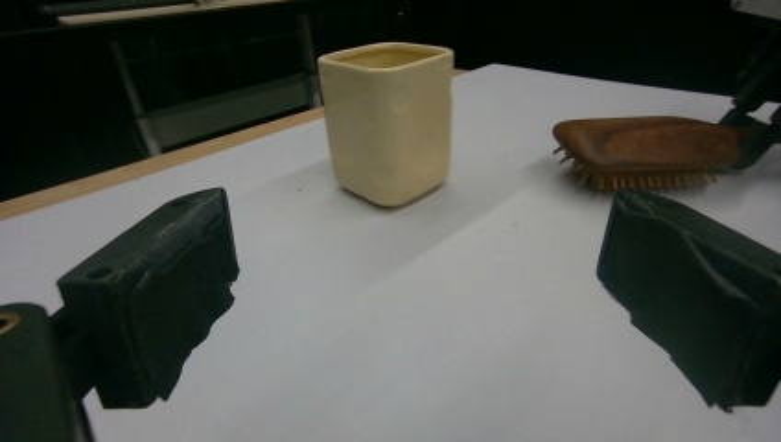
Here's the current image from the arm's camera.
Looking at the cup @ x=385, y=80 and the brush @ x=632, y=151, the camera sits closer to the cup.
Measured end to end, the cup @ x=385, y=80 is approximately 14 cm.
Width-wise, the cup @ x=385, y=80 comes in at 10 cm.
